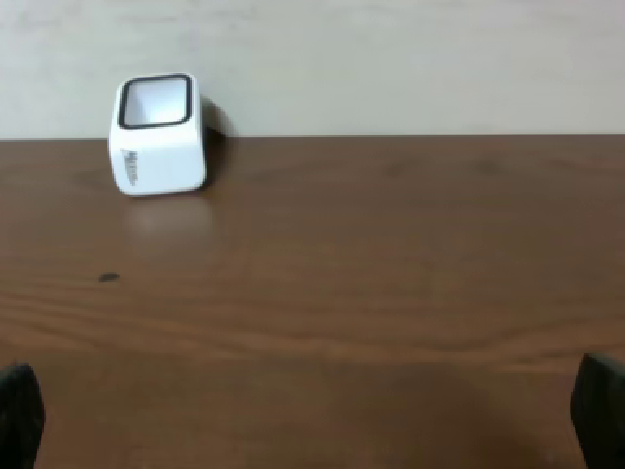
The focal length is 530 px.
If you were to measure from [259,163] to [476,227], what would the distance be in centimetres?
23.7

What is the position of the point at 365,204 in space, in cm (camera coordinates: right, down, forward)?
(4.8, -2.8, 48.0)

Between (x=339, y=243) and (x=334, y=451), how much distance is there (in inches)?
7.39

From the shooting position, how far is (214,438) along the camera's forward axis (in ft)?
0.926

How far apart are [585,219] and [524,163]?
10.5 cm

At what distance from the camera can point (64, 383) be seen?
0.320m

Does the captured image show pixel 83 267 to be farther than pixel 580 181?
No

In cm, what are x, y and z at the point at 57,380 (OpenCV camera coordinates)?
(-15.6, 8.9, 32.1)

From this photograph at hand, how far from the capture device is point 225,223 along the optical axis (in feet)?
1.518

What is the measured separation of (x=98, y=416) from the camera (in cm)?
29.8

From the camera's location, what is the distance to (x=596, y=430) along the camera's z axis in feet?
0.297

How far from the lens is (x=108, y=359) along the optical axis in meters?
0.335

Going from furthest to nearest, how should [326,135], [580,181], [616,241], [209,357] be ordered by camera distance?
1. [326,135]
2. [580,181]
3. [616,241]
4. [209,357]

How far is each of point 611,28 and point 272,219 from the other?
38.2cm

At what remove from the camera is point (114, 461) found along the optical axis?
27.4 centimetres

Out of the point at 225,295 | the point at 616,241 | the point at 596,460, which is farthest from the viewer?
the point at 616,241

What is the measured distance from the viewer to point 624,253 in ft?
1.312

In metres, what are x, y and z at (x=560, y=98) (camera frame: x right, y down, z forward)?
(0.263, -0.144, 0.559)

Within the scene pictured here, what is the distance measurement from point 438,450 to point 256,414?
98 millimetres

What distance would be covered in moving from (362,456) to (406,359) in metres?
0.072

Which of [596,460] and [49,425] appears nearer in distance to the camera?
[596,460]

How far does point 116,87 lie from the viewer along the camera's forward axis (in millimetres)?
608

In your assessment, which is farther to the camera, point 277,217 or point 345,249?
point 277,217
